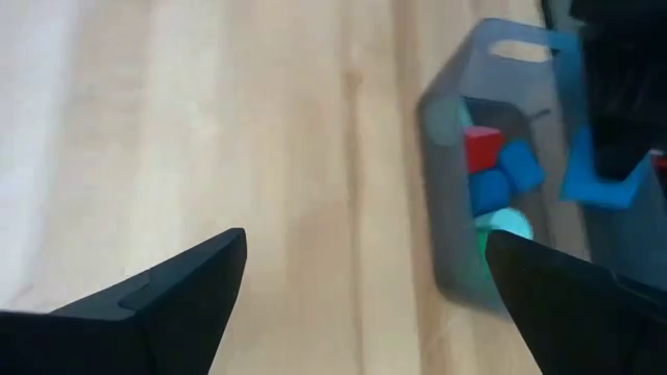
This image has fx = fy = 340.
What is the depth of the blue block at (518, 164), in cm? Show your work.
Actual span ≈ 4.0 cm
Endpoints: (506, 144), (533, 188)
Span in pixels = √((533 − 506)² + (188 − 144)²) = 52 px
Distance from the camera = focal length × actual span / span in pixels = 340 × 4.0 / 52 = 26.2 cm
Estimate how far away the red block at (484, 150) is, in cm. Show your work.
Actual span ≈ 3.3 cm
Endpoints: (483, 126), (486, 169)
Span in pixels = √((486 − 483)² + (169 − 126)²) = 43 px
Distance from the camera = focal length × actual span / span in pixels = 340 × 3.3 / 43 = 26.1 cm
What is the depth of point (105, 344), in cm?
5.2
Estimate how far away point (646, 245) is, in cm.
23.2
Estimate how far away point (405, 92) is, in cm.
28.6
